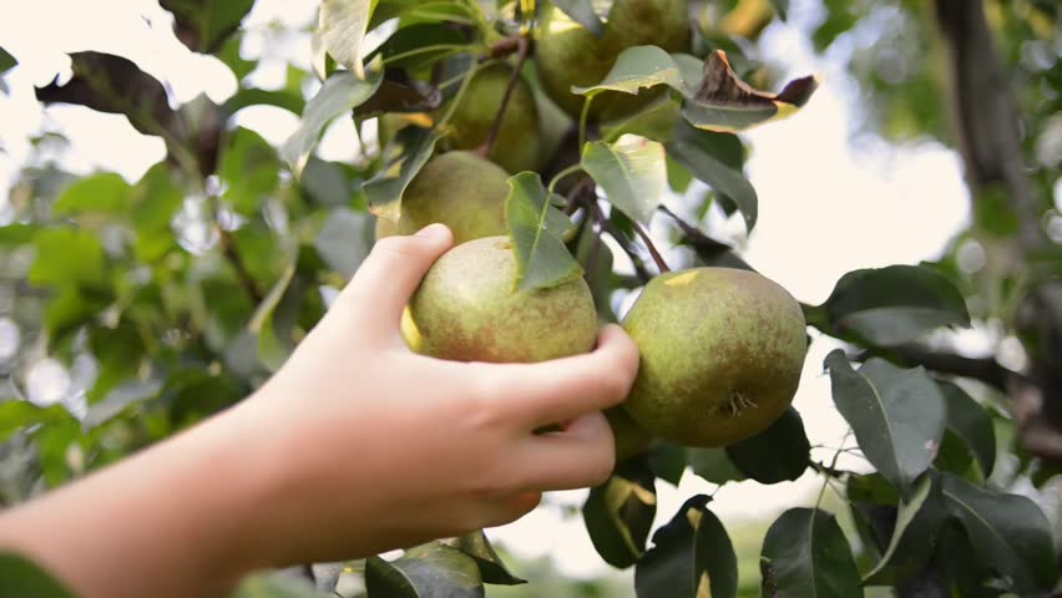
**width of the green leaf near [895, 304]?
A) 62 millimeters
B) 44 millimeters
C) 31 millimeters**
C)

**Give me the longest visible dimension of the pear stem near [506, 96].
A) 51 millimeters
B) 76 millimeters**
A)

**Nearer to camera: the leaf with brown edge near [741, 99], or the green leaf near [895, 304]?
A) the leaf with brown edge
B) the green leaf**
A)

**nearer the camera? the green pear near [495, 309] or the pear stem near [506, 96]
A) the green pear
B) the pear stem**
A)

